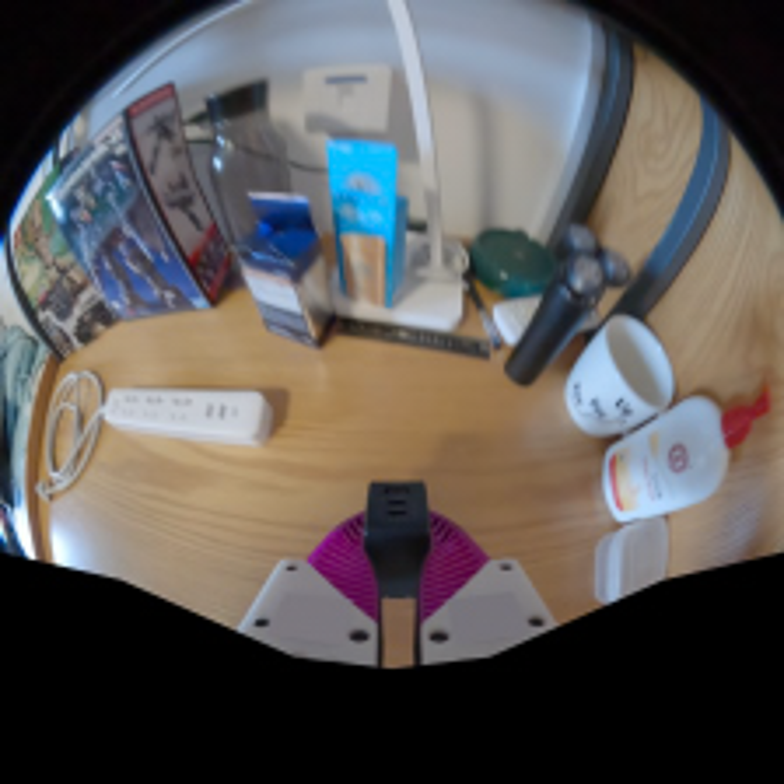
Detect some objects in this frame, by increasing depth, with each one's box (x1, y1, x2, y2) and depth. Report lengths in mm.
1. black electric shaver: [504, 224, 630, 385], 144 mm
2. light blue box: [326, 140, 410, 308], 171 mm
3. white power strip: [105, 388, 273, 444], 233 mm
4. white mug: [564, 315, 676, 438], 236 mm
5. white desk lamp: [388, 0, 469, 287], 281 mm
6. black ruler: [336, 318, 490, 360], 303 mm

